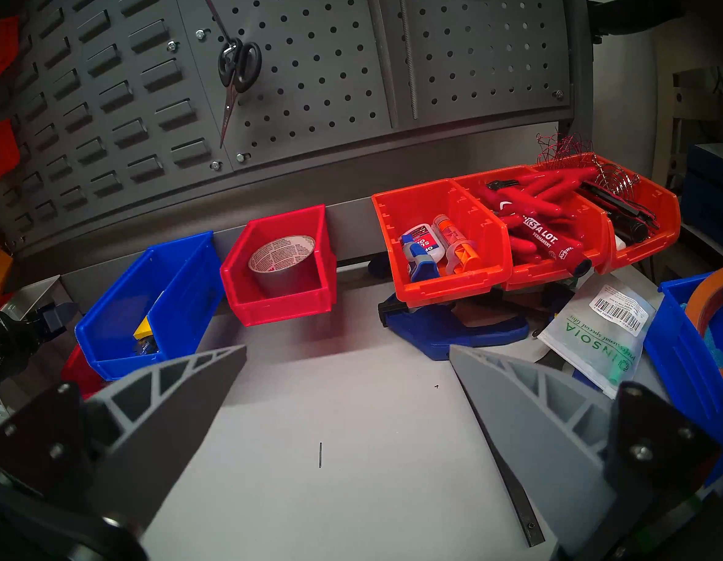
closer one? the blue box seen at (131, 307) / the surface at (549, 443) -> The surface at (549, 443)
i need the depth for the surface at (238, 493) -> About 25.4 cm
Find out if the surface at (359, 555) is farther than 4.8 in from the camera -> Yes
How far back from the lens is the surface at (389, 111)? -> About 34.5 cm
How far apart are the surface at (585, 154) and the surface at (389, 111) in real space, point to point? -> About 25.5 cm
